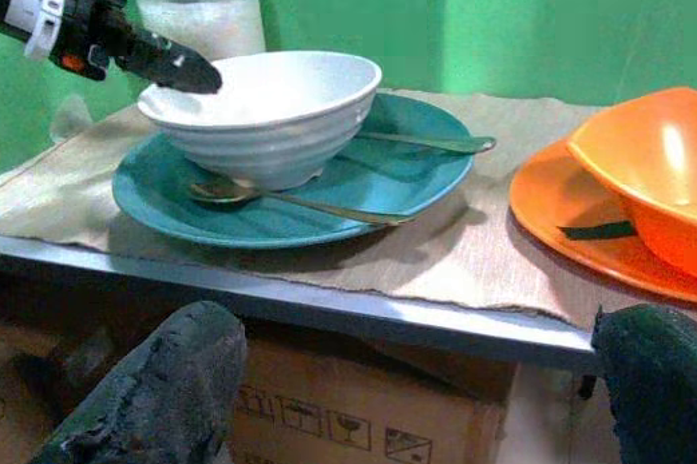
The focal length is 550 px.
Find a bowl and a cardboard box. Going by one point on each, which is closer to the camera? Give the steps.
Bowl: at (305, 94), depth: about 41.3 cm
Cardboard box: at (364, 457), depth: about 57.1 cm
Depths: 41.3 < 57.1
Closer: bowl
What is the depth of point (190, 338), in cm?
8.3
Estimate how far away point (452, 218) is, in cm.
34.7
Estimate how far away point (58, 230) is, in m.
0.350
